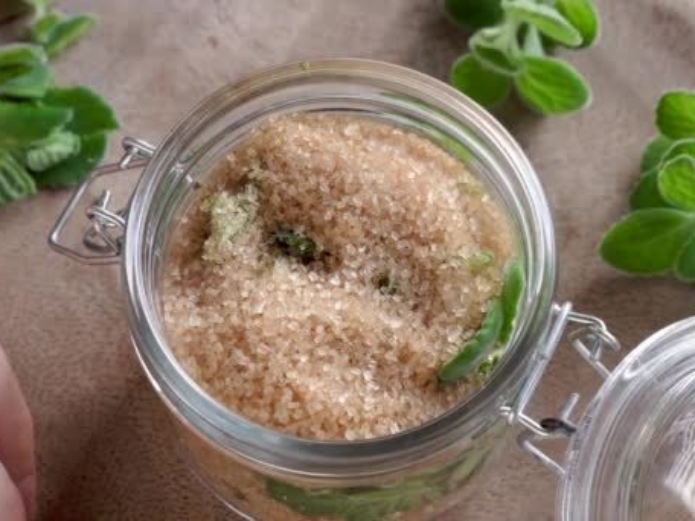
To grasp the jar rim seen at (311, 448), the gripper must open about 8.8 cm.
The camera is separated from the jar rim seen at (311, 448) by 35.9 cm.
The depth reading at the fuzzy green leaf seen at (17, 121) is 45.4 cm.
